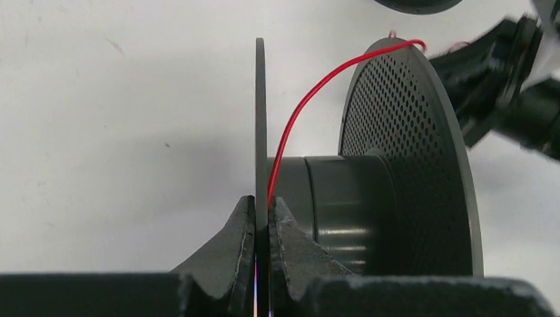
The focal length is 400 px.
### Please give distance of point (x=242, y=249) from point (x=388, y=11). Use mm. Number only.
453

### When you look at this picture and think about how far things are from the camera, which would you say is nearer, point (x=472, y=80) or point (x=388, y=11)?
point (x=472, y=80)

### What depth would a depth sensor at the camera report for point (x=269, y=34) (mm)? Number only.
439

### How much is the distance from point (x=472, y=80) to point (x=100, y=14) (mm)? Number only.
364

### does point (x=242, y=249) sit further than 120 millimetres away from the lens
No

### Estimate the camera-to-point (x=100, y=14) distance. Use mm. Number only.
407

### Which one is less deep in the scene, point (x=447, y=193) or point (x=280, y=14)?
point (x=447, y=193)

